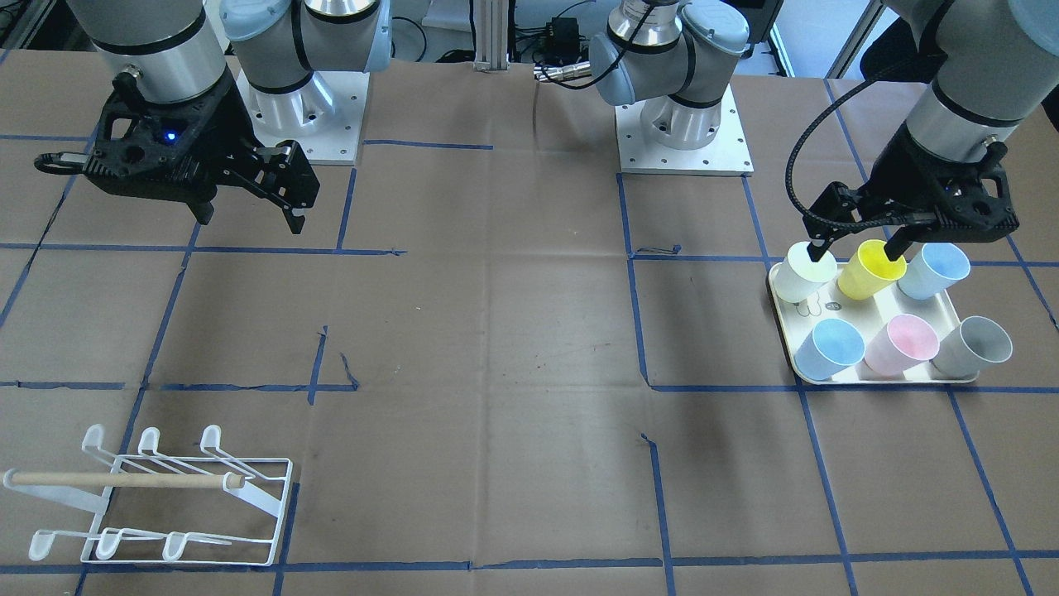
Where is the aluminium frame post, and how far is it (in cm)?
(491, 16), 108.8 cm
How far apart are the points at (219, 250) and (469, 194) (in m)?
0.425
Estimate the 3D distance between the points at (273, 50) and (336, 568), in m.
0.781
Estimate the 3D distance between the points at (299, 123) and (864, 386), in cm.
105.5
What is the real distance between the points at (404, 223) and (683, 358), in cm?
51.7
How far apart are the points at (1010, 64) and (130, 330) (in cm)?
107.6
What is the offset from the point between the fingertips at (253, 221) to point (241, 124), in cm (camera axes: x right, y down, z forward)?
4.5, -6.2, -11.2
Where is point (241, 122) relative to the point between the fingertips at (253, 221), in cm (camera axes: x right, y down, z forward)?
4.6, -6.3, -11.5
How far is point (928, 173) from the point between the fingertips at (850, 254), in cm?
16.0
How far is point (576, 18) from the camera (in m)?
2.326
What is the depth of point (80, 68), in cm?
114.5
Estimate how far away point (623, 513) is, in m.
0.773
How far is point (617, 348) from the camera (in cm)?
89.8
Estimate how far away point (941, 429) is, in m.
0.861
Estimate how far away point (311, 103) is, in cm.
103.8
